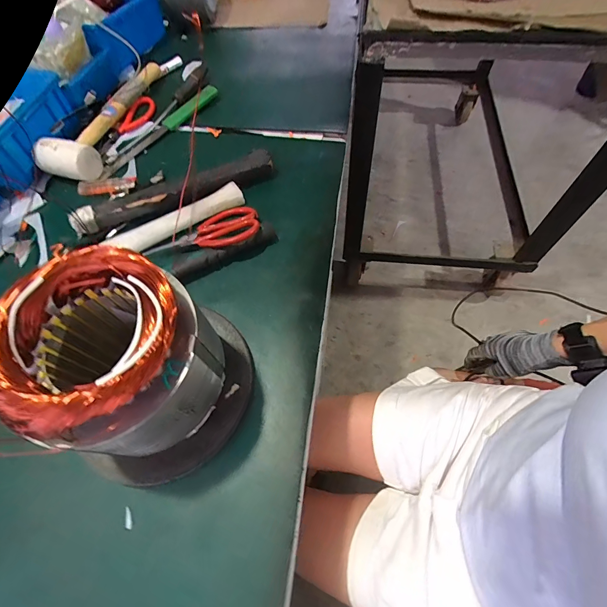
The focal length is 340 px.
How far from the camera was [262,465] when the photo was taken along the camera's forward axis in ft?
1.138

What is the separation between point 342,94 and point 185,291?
27.59 inches

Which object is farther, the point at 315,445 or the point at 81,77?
the point at 81,77

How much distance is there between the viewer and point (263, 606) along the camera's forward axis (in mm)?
290

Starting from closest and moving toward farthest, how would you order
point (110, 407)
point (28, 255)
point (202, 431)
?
point (110, 407) → point (202, 431) → point (28, 255)

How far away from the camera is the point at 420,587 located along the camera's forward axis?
15.99 inches

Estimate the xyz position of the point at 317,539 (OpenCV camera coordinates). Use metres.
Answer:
(0.022, 0.359, 0.520)

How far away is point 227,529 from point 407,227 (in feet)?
4.212

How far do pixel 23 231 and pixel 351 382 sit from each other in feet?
2.848

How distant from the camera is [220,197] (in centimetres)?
49.2

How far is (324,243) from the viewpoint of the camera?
0.477 m

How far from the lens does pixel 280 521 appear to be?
323 millimetres

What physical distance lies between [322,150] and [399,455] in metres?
0.476

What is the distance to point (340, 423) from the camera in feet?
1.771

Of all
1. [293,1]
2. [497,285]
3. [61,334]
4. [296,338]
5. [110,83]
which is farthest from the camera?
[497,285]

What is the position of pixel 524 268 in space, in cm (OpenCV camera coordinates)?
(71.1, -11.2, 110.0)

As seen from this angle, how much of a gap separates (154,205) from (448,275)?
3.587 ft

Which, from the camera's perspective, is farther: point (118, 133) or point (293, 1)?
point (293, 1)

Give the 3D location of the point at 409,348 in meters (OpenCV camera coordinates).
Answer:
(0.356, 0.152, 1.154)

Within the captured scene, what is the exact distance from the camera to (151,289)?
0.250 m

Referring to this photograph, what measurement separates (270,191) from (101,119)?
0.314 meters

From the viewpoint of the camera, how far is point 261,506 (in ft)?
1.076

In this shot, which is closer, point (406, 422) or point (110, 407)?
point (110, 407)
